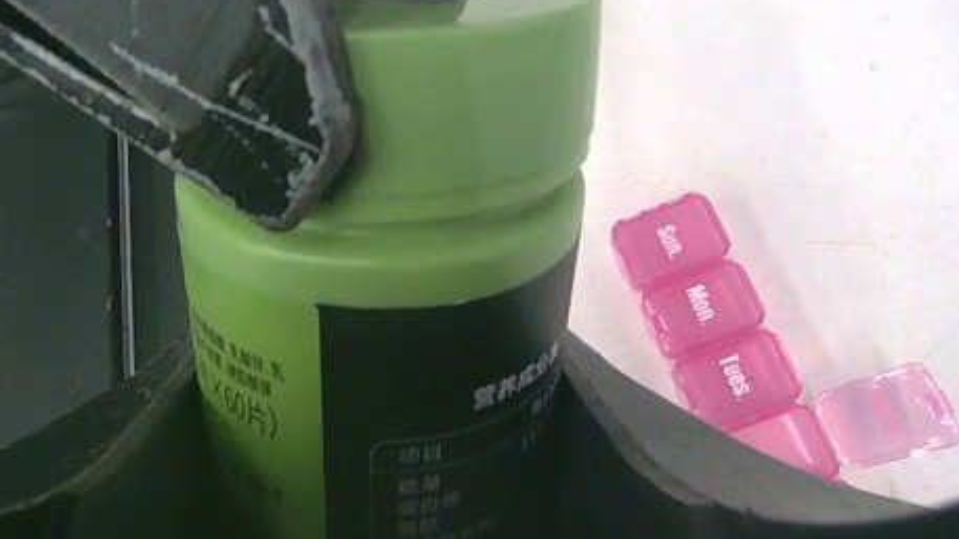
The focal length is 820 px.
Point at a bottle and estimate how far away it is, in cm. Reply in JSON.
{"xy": [387, 414], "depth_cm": 9.1}
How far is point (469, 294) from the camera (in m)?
0.085
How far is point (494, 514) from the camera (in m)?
0.103
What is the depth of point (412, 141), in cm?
7.6
